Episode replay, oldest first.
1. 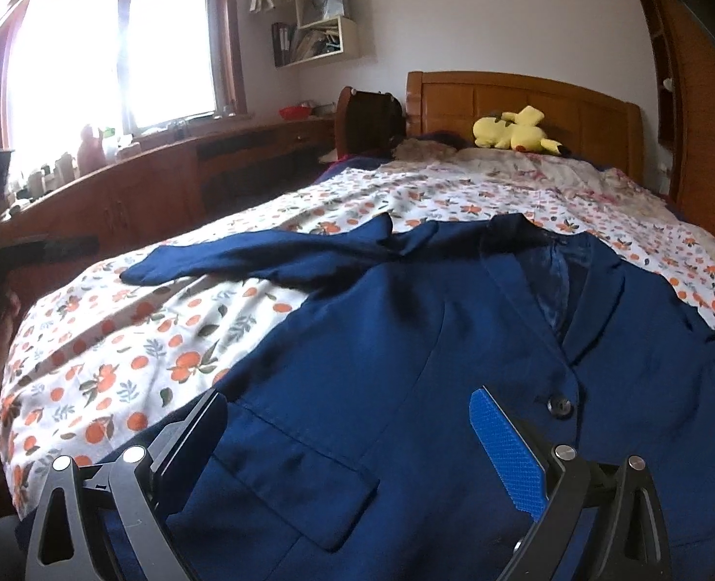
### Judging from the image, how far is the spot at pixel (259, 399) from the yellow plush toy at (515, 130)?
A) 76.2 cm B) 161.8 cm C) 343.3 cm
B

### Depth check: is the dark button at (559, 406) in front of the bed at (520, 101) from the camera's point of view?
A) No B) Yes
B

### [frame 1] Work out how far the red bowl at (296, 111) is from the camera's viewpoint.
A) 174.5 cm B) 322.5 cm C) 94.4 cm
A

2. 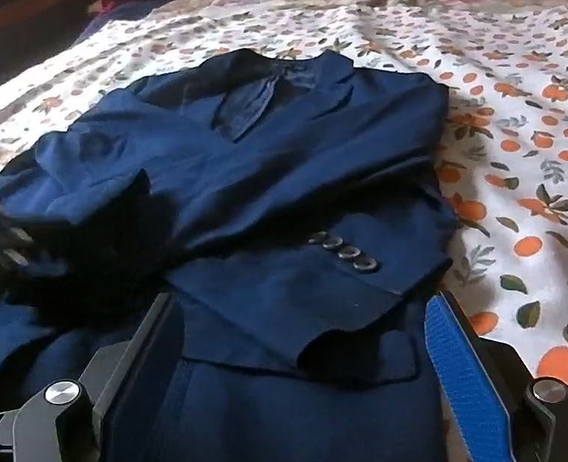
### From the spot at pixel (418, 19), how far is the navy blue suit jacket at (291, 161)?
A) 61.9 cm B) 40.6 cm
A

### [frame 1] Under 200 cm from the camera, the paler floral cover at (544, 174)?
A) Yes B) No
A

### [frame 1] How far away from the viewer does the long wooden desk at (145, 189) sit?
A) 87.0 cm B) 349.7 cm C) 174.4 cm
A

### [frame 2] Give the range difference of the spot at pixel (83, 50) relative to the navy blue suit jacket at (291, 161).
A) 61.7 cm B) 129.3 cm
A

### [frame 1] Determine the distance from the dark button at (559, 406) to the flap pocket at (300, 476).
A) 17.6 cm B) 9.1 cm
A

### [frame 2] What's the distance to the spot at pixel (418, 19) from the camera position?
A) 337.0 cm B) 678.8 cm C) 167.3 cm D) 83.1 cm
D

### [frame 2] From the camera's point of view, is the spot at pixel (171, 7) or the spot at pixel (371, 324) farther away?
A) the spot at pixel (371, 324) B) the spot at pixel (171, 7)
B

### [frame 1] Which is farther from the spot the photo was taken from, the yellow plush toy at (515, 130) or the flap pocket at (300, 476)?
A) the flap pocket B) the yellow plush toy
B

